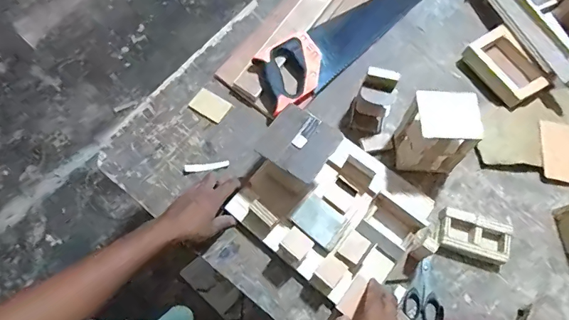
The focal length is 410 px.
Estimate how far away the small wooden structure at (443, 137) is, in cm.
68.3
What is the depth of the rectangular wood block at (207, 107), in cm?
75.2
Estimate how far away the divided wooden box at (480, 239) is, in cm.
68.7
